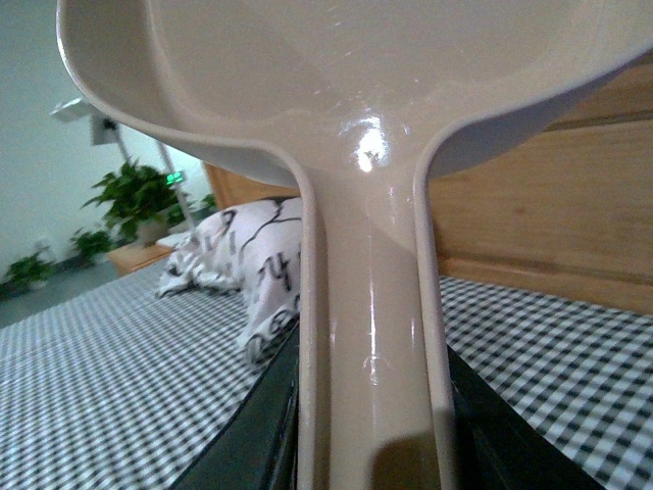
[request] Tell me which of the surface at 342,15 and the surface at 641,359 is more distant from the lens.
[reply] The surface at 641,359.
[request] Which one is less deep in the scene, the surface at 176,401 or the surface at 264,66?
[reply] The surface at 264,66.
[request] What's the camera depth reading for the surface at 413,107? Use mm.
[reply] Approx. 153 mm.
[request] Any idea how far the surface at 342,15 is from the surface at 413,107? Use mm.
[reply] Approx. 54 mm.
